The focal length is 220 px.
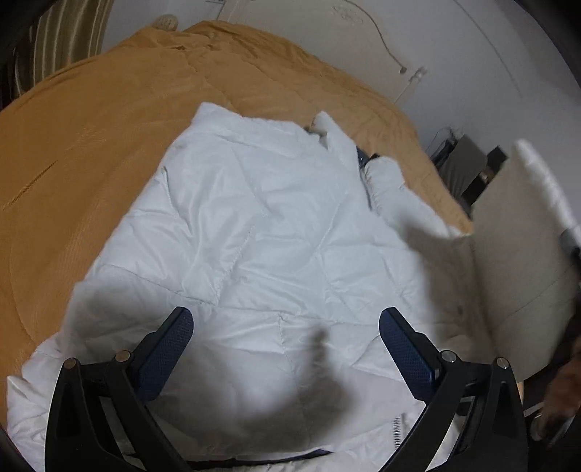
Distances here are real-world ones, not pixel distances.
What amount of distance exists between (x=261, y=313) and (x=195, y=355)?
0.06 m

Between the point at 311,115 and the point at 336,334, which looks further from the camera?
the point at 311,115

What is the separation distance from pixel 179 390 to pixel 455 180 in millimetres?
1984

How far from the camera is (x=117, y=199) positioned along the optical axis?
17.8cm

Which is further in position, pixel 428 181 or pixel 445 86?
pixel 445 86

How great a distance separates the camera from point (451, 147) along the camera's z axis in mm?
1566

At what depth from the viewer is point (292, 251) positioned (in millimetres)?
205

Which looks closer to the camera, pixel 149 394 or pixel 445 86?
pixel 149 394

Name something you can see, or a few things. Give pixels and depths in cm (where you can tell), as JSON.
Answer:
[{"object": "white quilted puffer jacket", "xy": [254, 247], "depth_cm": 18.5}, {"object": "white headboard", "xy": [327, 40]}, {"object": "orange bedspread", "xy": [91, 145]}]

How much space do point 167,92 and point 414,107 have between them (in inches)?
70.27

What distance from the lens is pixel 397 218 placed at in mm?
351

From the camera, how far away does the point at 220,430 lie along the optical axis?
0.336 feet

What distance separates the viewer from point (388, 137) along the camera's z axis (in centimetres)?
84.1

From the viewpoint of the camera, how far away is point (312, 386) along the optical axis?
0.15m

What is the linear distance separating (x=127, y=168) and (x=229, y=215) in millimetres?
155

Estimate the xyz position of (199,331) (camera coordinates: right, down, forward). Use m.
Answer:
(-0.061, 0.061, 0.139)

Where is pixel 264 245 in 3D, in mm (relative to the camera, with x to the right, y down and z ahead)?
(-19, 2, 191)

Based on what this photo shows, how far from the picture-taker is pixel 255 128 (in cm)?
26.4
